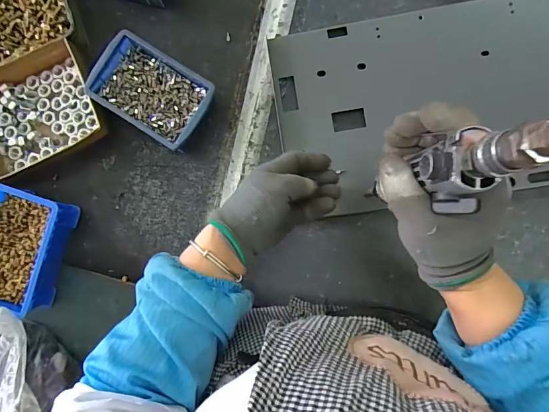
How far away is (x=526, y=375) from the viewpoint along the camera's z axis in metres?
0.270

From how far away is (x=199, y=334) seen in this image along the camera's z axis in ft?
1.102

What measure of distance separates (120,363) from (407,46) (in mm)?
479

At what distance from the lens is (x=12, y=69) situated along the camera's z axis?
0.485m

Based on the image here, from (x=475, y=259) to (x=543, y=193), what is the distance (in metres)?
0.258

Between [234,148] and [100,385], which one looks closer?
[100,385]

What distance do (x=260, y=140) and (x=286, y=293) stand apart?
200 mm

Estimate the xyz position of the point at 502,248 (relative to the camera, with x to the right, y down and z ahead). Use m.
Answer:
(0.278, 0.052, 0.473)

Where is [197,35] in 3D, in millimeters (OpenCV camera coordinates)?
(-106, -234, 505)

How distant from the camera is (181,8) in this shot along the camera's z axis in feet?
1.681

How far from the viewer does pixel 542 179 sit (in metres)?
0.469

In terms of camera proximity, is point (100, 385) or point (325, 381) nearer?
point (325, 381)

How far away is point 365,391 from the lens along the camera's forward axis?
21.3 centimetres

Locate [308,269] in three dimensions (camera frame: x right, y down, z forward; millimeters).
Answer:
(42, 81, 474)

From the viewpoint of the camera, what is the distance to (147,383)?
0.303 meters

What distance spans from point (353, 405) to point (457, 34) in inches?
18.18

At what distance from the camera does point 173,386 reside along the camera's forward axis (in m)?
0.316

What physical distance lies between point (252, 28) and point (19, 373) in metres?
0.484

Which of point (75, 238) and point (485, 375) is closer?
point (485, 375)

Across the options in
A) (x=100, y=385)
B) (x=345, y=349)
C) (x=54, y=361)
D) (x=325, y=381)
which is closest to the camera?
(x=325, y=381)

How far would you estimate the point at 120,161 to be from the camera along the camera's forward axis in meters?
0.490

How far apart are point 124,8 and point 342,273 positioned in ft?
1.528

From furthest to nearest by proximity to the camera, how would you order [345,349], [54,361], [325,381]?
1. [54,361]
2. [345,349]
3. [325,381]
